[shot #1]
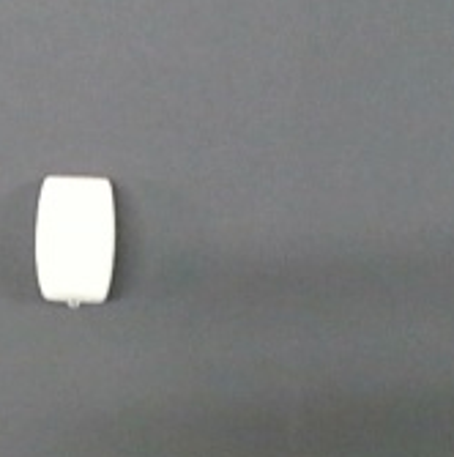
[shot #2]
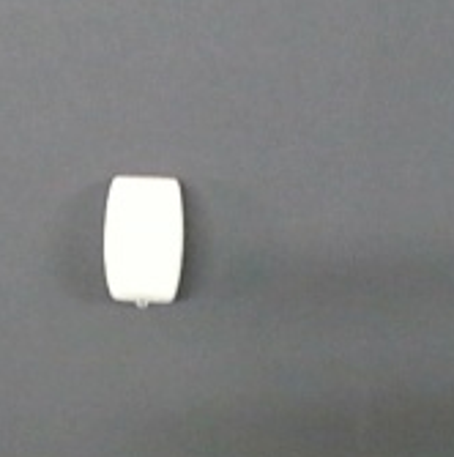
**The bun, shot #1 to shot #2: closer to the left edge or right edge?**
right edge

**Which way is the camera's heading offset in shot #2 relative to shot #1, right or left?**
left

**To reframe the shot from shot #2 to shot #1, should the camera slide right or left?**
right

